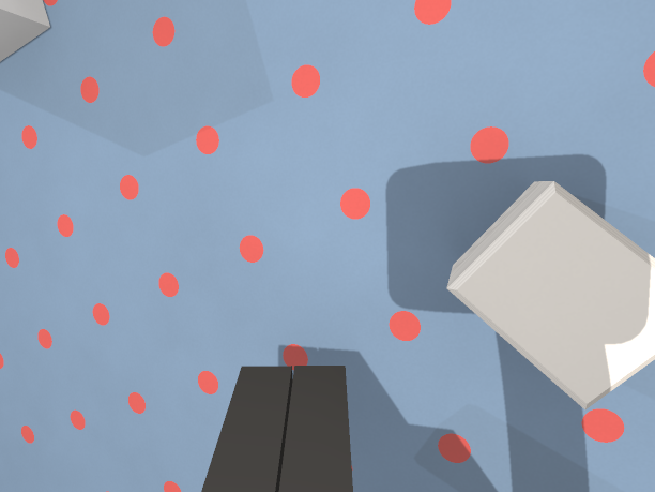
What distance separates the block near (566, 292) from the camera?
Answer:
73 mm
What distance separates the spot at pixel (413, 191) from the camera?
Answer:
107 mm
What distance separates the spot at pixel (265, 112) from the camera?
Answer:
119 mm
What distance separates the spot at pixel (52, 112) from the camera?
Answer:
149 mm
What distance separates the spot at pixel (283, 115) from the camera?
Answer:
117 mm
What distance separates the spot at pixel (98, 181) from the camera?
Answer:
146 mm
